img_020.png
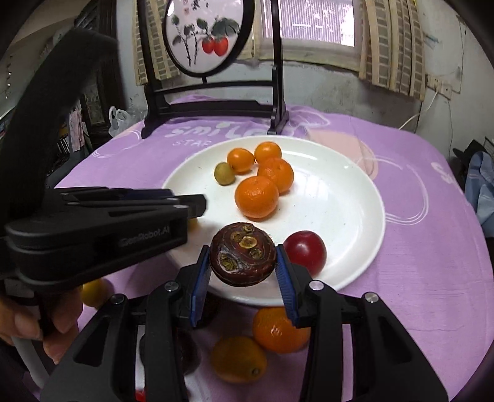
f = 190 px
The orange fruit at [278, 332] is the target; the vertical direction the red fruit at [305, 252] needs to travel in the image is down.
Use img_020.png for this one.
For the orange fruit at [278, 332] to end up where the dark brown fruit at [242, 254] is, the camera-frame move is 2.3 cm to the left, 5.7 cm up and 0.3 cm forward.
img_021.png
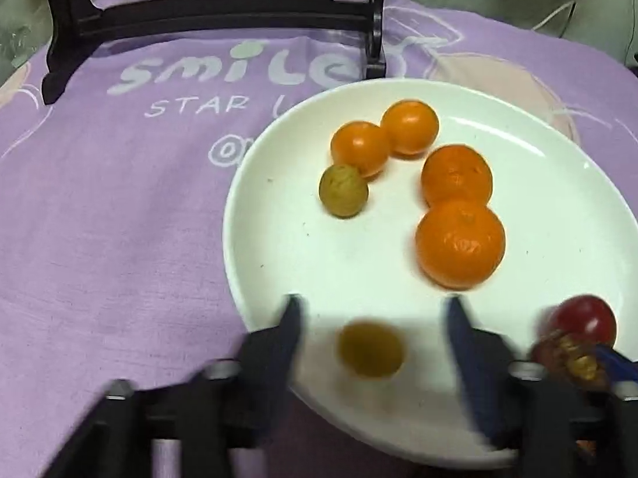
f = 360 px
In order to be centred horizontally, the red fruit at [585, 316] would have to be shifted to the left.
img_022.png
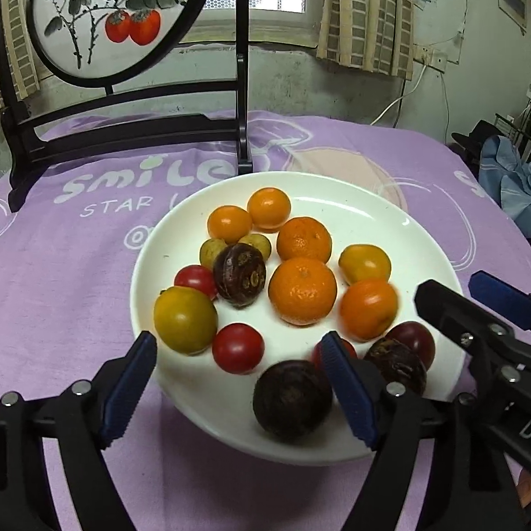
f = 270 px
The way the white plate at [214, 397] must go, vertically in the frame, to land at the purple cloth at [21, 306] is up.
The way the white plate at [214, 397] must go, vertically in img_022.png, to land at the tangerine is up.
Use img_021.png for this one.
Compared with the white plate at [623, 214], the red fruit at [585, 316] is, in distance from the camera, closer.
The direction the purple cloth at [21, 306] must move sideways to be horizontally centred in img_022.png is right.
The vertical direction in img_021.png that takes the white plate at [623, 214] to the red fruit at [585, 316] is down.
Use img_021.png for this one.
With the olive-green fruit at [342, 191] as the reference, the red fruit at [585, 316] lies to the right in the picture.
